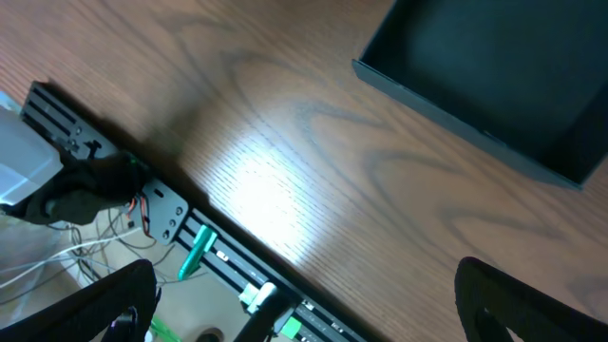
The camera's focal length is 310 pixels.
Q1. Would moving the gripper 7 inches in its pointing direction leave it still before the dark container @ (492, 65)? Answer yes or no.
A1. Yes.

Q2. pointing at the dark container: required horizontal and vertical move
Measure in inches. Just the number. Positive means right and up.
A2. [7.4, 1.6]

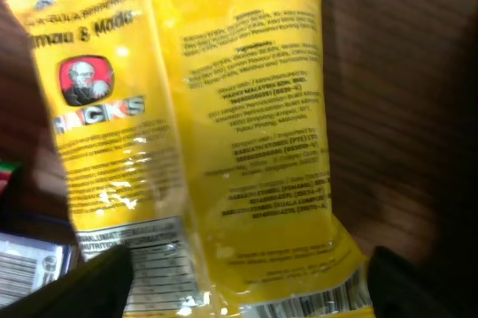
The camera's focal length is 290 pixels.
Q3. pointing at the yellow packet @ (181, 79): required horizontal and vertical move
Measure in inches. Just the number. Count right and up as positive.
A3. [-0.8, 2.2]

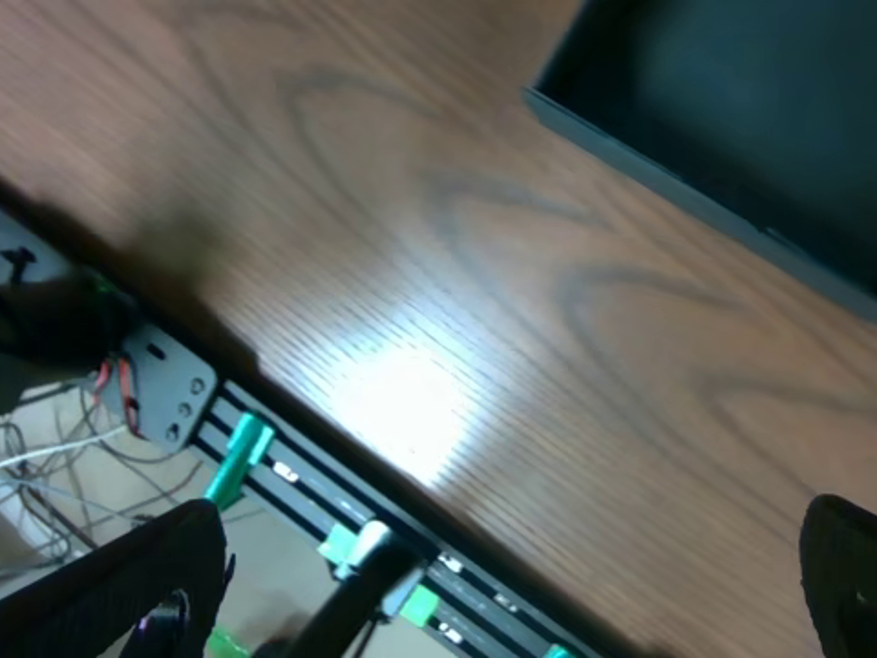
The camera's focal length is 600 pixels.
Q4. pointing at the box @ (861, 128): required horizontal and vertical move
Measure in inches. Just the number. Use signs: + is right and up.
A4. [7.1, 1.5]

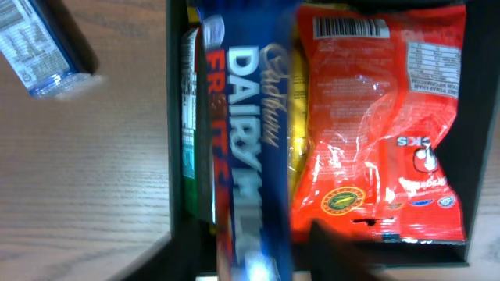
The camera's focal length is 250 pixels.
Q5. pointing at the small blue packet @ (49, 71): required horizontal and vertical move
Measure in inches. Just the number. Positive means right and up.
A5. [-5.6, 1.5]

